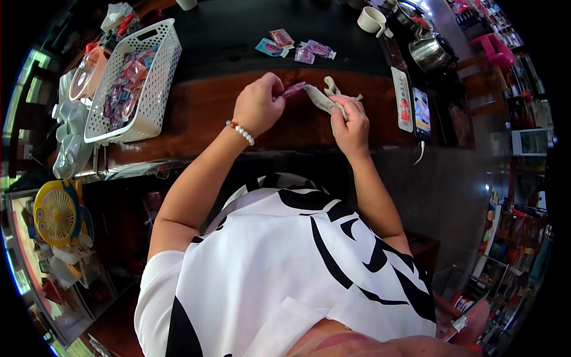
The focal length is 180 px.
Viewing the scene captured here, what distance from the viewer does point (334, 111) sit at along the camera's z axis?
1.071 feet

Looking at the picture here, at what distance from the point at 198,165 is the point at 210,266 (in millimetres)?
157

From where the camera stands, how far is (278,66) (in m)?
0.37

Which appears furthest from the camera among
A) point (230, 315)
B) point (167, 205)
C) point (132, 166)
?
point (132, 166)

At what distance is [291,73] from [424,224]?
160.2cm

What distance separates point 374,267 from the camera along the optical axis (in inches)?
7.70

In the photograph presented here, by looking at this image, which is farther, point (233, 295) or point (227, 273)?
point (227, 273)

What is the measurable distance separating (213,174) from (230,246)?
116 millimetres

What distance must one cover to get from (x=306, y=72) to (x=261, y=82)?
0.15 m

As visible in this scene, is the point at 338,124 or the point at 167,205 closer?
the point at 167,205

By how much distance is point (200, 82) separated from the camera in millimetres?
377

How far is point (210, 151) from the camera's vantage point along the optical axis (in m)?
0.27

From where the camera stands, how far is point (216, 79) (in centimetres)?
37.6

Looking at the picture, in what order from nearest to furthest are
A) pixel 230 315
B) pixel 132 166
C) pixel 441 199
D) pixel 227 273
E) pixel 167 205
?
1. pixel 230 315
2. pixel 227 273
3. pixel 167 205
4. pixel 132 166
5. pixel 441 199

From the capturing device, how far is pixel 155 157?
352mm

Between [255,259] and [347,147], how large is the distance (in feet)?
0.84

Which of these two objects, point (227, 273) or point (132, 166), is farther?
point (132, 166)

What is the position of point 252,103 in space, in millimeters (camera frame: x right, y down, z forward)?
(-43, -124, 269)

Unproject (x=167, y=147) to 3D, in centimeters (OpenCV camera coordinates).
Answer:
(-25.1, -7.8, 35.1)

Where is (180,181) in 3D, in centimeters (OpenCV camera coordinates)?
(-15.5, -0.1, 25.9)

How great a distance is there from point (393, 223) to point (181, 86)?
59.3cm

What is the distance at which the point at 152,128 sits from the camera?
0.30m

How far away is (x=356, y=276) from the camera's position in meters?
0.19
